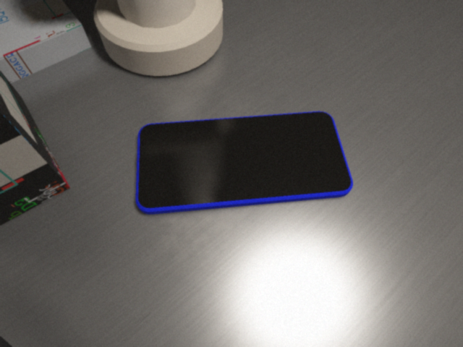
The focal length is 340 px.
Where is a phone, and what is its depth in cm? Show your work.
Position in the image: (239, 162)
Opposite edges: (137, 170), (343, 151)
Size in pixels = sqrt((343 - 137)^2 + (170 - 151)^2) = 207 px
Real size ≈ 15.9 cm
Depth = focal length * real size / size in pixels = 340 * 15.9 / 207 = 26.1 cm
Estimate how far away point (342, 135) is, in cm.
28.0
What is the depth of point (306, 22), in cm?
34.7
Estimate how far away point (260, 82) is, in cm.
30.6
